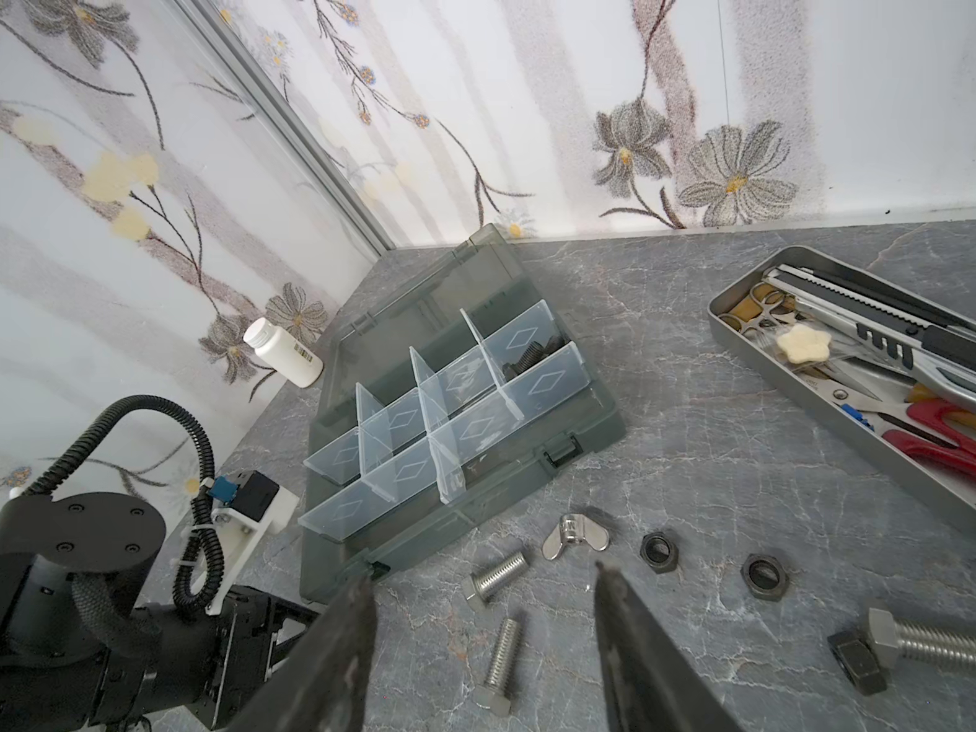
Prompt: vertical offset of the silver screw seen at column 493, row 701 from the tool axis in the gripper's frame (inches)? Roughly is fine. Answer in JSON. Use signs: + is down.
Response: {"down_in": 8}

Prompt: Does the TCP fall short of the silver screw seen at column 493, row 701 after 1 inch along its heading? Answer in JSON.
Response: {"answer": true}

